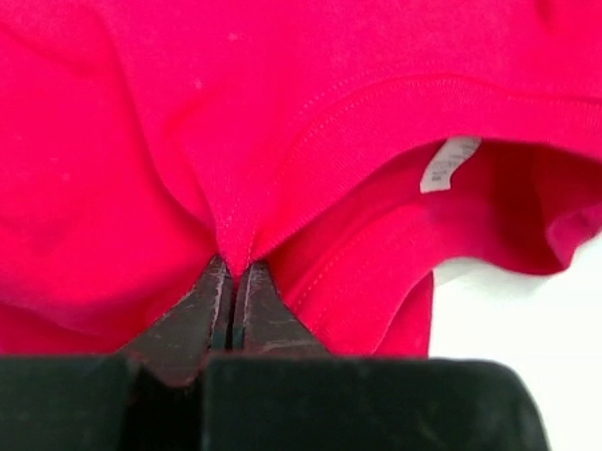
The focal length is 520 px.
**Question:** Which is nearer to us in this shot, the spot at <573, 368> or the spot at <215, 203>?
**Answer:** The spot at <215, 203>.

**Question:** depth of the spot at <246, 163>
**Answer:** 0.155 meters.

**Question:** Next: depth of the spot at <388, 196> minus depth of the spot at <425, 73>.
**Answer:** 0.041 meters.

